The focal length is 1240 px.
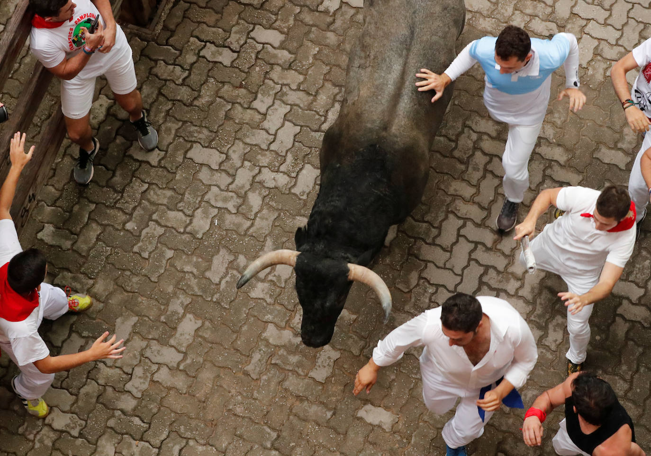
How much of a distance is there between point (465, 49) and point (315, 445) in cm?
394

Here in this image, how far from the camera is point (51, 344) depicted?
12469 mm

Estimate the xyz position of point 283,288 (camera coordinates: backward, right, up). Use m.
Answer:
(-12.74, -0.43, -0.62)

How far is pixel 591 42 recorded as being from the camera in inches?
568

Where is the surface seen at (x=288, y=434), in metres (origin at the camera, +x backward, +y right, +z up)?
(-11.74, -0.35, -1.96)

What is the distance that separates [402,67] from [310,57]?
3.23m

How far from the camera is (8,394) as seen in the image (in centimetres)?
1211

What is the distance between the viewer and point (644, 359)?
473 inches

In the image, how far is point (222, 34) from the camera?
49.1ft

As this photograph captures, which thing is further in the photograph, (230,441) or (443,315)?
(230,441)

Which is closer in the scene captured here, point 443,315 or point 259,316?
point 443,315

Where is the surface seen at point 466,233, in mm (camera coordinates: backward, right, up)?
(-13102, 1496, -58)

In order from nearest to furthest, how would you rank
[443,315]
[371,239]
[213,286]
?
1. [443,315]
2. [371,239]
3. [213,286]

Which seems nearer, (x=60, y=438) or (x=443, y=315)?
(x=443, y=315)

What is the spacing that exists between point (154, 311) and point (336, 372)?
2016mm

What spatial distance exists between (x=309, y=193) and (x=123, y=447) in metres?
3.47

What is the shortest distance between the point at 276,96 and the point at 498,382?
5742mm

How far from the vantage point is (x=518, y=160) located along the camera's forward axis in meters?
11.6

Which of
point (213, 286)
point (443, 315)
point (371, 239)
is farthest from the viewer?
point (213, 286)

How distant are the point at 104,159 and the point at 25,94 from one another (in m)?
2.17

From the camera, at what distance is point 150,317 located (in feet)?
41.5

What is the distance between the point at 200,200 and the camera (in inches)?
533

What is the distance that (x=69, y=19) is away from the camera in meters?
10.7
